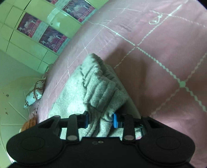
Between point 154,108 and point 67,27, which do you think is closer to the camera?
point 154,108

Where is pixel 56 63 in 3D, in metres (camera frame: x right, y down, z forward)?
(-0.507, -0.286, 0.977)

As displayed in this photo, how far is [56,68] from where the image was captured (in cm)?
82.7

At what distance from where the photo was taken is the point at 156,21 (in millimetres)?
174

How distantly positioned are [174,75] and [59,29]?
1.813 metres

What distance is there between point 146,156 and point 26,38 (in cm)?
209.3

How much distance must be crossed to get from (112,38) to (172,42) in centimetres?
21.7

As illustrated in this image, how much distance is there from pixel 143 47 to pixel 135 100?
0.118 meters

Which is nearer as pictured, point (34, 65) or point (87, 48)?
point (87, 48)

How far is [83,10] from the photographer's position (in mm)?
1231

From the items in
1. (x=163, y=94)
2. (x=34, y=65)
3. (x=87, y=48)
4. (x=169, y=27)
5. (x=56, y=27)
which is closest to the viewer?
(x=163, y=94)

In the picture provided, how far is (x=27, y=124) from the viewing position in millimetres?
606

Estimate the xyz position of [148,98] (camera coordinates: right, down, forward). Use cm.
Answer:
(6.8, 1.4, 13.0)

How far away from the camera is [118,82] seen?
16.0 cm

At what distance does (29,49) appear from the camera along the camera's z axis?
1.370m

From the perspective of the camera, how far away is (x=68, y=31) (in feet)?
4.645

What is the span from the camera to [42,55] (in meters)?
1.545

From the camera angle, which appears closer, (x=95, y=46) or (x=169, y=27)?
(x=169, y=27)

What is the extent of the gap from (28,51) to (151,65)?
208.6 cm

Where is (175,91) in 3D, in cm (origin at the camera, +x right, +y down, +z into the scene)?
(9.7, 0.4, 10.1)

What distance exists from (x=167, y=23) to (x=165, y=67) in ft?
0.427

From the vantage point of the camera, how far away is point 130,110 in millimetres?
126

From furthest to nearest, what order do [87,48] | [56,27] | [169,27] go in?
[56,27]
[87,48]
[169,27]
